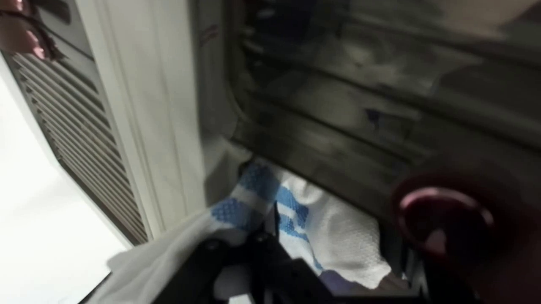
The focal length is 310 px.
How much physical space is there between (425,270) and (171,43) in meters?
0.099

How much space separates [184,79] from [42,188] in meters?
0.439

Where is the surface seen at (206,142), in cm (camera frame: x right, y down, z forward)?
(-2.2, -0.3, 10.6)

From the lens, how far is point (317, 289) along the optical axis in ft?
0.251

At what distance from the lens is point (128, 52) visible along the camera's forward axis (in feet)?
0.344

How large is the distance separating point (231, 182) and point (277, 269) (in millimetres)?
49

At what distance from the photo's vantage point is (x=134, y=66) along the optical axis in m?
0.107

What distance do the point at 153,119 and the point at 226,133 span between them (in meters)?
0.031

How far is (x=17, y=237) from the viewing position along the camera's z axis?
0.426 m

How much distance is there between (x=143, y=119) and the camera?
0.405ft

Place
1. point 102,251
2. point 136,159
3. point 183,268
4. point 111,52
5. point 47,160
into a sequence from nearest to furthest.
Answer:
point 183,268 < point 111,52 < point 136,159 < point 47,160 < point 102,251

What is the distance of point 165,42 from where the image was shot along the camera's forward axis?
0.291 ft

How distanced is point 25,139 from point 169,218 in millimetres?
321

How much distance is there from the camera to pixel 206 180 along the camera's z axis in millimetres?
117

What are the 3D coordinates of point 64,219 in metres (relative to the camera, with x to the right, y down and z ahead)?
(-0.313, 0.103, 0.472)

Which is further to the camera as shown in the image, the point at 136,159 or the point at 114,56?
the point at 136,159

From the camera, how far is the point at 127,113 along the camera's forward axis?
131 mm

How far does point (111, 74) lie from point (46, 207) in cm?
42.0

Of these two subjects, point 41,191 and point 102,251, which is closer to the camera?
point 41,191

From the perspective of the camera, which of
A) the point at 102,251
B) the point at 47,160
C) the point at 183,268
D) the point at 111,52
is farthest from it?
the point at 102,251

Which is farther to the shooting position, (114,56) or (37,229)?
(37,229)

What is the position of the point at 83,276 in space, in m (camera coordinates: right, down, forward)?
(-0.341, 0.228, 0.568)

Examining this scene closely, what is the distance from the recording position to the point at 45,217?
0.445 meters
